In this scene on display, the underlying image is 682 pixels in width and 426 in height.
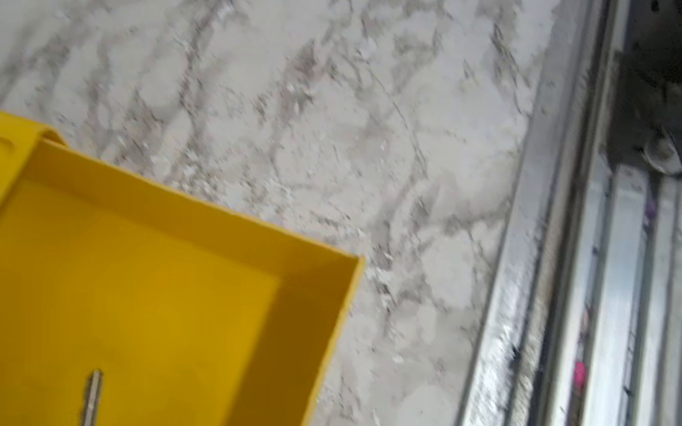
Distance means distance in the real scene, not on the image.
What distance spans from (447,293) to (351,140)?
0.14 meters

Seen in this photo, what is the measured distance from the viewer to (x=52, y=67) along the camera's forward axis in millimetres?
480

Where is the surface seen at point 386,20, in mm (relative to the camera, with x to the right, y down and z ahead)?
(40, -177, 511)

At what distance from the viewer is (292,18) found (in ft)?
1.67

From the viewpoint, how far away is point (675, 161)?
0.44 meters

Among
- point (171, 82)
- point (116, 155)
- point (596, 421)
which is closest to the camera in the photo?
point (596, 421)

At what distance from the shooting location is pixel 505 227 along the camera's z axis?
43.1 centimetres

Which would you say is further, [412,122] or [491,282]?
[412,122]

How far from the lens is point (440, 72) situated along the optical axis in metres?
0.49

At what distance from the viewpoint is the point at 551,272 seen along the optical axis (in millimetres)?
419

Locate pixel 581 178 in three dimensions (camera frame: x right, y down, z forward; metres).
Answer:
(0.185, -0.027, 0.450)

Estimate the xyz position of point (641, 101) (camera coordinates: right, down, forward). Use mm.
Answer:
(234, -86, 462)

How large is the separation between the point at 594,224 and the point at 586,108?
0.340 feet

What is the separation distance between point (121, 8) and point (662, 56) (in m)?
0.50

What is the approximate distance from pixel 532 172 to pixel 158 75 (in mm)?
345

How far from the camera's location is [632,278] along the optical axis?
0.42 m

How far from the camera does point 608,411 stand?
37.9cm

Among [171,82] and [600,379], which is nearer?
[600,379]

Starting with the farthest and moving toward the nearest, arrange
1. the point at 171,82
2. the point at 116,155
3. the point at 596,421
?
the point at 171,82, the point at 116,155, the point at 596,421

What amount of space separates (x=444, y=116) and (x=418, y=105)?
0.02 m

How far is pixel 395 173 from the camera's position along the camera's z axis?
1.462 ft

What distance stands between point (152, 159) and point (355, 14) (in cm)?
24.1
